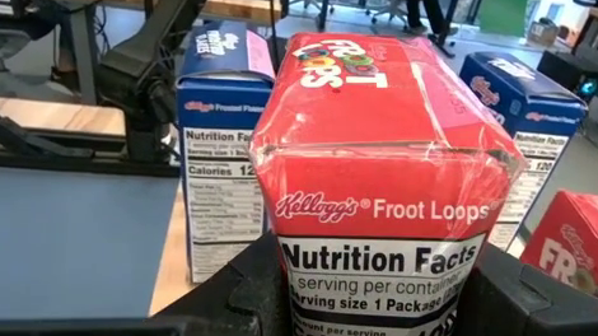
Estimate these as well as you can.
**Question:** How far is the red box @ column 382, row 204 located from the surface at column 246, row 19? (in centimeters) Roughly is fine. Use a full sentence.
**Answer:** The actual distance between the red box @ column 382, row 204 and the surface at column 246, row 19 is close to 152 cm.

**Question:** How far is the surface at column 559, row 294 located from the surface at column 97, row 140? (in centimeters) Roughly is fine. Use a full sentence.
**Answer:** The actual distance between the surface at column 559, row 294 and the surface at column 97, row 140 is close to 64 cm.

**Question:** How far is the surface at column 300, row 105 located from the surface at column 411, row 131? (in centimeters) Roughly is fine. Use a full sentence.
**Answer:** The actual distance between the surface at column 300, row 105 and the surface at column 411, row 131 is close to 2 cm.

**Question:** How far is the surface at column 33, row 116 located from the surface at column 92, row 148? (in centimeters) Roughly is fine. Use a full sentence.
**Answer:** The actual distance between the surface at column 33, row 116 and the surface at column 92, row 148 is close to 15 cm.

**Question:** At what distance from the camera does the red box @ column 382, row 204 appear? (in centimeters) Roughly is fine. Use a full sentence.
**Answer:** From where the picture was taken, the red box @ column 382, row 204 is about 7 cm away.

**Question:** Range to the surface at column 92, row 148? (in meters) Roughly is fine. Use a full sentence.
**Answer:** In this image, the depth of the surface at column 92, row 148 is roughly 0.60 m.

